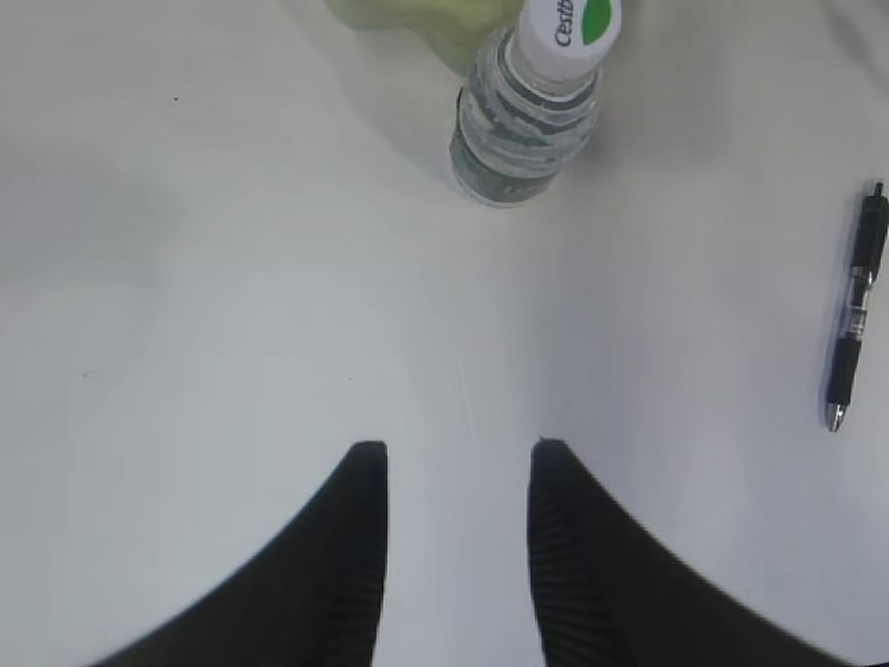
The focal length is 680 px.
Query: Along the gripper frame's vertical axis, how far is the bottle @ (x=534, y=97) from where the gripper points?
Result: The TCP, moving up or down in the tool frame to center on the bottle @ (x=534, y=97), needs to go 5.8 centimetres up.
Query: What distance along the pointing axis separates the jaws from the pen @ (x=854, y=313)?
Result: 27.7 centimetres forward.
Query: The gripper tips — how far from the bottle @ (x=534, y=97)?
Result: The fingertips are 17.9 centimetres from the bottle @ (x=534, y=97).
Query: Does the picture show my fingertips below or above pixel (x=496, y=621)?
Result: The fingertips appear above pixel (x=496, y=621) in the picture.
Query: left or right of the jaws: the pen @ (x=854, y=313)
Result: Right for the pen @ (x=854, y=313).
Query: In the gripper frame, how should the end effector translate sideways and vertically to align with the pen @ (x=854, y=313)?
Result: The alignment correction needed for the pen @ (x=854, y=313) in the end effector's frame is 23.4 centimetres right and 7.0 centimetres down.
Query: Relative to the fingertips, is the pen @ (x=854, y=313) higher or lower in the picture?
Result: In the picture, the pen @ (x=854, y=313) appears higher than the fingertips.
